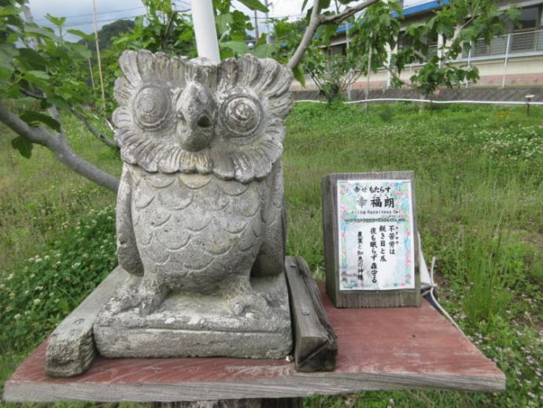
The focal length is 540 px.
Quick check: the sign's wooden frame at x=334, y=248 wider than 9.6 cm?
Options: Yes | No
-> Yes
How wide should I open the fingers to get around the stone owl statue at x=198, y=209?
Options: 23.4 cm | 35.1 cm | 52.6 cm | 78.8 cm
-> 23.4 cm
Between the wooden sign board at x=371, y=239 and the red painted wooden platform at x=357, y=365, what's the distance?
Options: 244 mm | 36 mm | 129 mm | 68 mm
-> 244 mm
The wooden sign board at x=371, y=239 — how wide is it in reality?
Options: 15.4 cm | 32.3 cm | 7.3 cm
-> 15.4 cm
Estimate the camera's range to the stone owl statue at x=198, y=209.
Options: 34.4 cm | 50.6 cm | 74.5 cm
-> 74.5 cm
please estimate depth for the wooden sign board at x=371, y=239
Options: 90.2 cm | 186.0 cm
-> 90.2 cm
